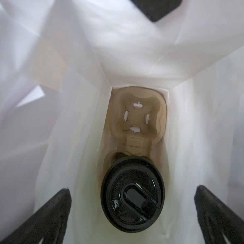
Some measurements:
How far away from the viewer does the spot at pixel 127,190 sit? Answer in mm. I'd estimate 180 millimetres.
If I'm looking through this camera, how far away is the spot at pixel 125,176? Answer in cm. Roughly 18.2 centimetres.
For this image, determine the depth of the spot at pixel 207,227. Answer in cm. That's 8.1 centimetres.
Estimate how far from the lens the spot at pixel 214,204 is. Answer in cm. The depth is 7.2 centimetres.
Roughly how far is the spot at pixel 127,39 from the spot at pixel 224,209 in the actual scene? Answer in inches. Approximately 4.5 inches.
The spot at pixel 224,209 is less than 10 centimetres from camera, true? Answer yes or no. yes
